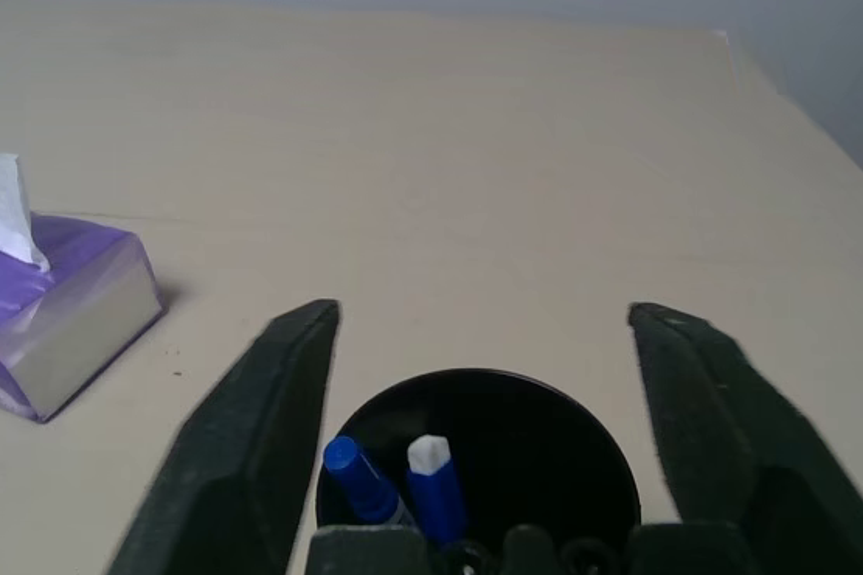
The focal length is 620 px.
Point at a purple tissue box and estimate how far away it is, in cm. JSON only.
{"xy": [22, 334], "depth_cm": 29.7}
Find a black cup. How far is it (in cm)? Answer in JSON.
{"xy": [537, 462], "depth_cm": 19.3}
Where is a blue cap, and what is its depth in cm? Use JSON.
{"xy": [371, 494], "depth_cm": 16.4}
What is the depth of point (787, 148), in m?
0.61
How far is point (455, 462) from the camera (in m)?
0.20
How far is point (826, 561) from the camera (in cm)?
6.9
